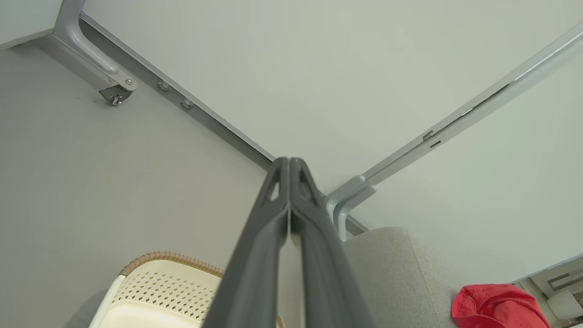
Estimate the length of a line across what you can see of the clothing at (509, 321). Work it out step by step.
True size ≈ 15.8 cm
Opposite edges: (454, 321), (547, 321)
Size in the image = 547 - 454 = 93 px
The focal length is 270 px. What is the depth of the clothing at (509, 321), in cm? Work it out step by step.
Depth = focal length × true size / size in the image = 270 × 15.8 / 93 = 45.9 cm
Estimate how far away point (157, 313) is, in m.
0.475
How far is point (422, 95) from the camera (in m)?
0.768
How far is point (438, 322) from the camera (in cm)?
49.4
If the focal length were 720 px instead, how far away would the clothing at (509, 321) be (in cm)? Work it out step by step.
Depth = focal length × true size / size in the image = 720 × 15.8 / 93 = 122.3 cm
